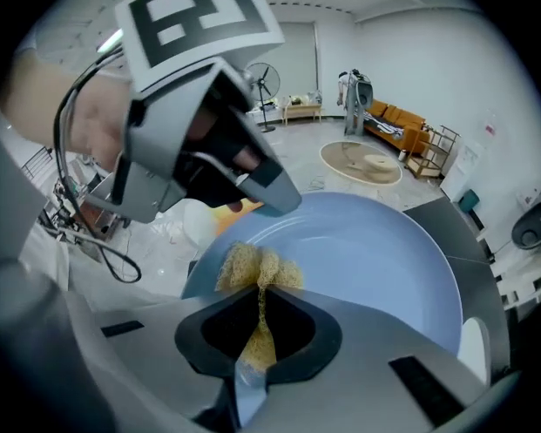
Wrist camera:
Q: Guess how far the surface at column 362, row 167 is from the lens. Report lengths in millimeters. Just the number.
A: 635
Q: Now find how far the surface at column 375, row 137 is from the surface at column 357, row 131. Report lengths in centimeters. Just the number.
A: 44.9
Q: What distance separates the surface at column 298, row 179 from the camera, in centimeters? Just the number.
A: 134.8
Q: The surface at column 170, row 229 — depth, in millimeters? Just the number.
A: 1254
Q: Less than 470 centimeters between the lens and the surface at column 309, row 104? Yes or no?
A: Yes
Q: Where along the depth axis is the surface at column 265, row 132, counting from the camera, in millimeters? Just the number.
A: 2405
